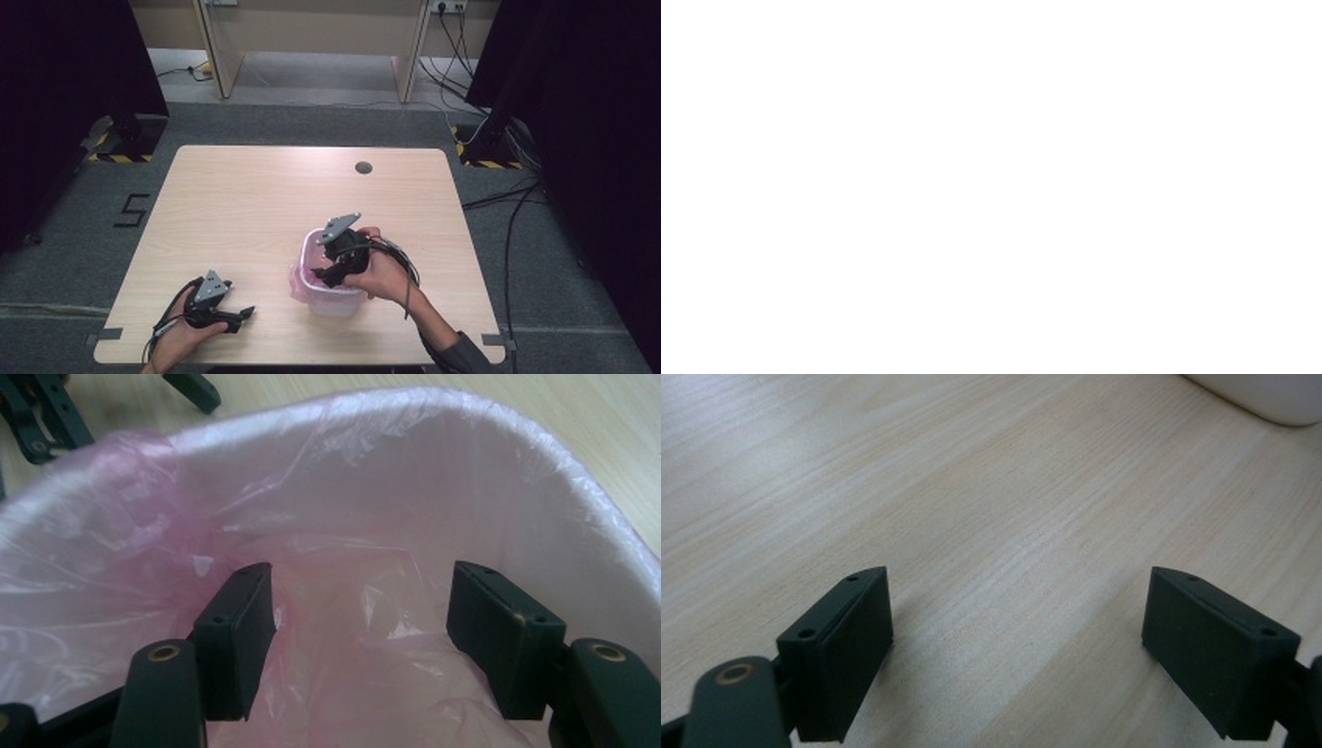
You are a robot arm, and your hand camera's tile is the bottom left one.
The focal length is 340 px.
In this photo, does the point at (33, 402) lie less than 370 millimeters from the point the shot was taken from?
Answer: Yes.
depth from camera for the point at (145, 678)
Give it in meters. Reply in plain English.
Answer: The point at (145, 678) appears at a camera distance of 0.057 meters.
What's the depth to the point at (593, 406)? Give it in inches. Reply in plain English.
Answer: Measured from the camera, the point at (593, 406) is 11.9 inches away.
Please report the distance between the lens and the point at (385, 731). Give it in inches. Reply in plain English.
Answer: The depth of the point at (385, 731) is 8.3 inches.
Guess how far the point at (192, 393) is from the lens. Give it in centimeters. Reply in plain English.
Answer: Measured from the camera, the point at (192, 393) is 25.3 centimeters away.
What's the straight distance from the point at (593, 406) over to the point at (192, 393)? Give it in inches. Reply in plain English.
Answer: The real-world distance between the point at (593, 406) and the point at (192, 393) is approximately 13.5 inches.
